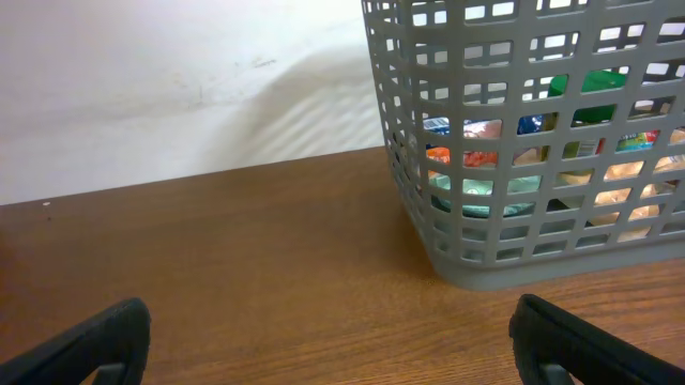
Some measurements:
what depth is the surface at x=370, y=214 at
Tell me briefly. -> Looks like 0.449m.
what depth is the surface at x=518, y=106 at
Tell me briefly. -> Looks like 0.207m.
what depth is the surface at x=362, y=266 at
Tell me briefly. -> Looks like 0.365m.
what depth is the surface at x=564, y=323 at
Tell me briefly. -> Looks like 0.075m.
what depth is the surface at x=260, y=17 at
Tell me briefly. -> Looks like 0.516m.
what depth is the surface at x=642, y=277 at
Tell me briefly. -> Looks like 0.310m.
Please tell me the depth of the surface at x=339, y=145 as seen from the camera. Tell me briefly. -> Approximately 0.628m.
